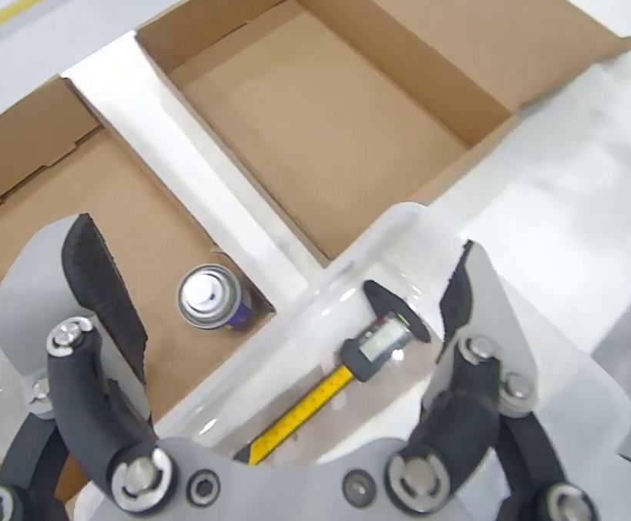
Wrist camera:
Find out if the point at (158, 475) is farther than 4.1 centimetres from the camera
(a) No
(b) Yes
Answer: b
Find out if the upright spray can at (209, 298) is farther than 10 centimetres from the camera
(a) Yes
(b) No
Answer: a
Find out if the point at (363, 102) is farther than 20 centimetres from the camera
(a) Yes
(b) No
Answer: a
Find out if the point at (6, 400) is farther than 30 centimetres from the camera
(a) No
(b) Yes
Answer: a
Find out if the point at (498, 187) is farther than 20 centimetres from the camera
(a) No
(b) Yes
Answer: b
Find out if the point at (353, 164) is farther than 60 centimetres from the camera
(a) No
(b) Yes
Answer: a
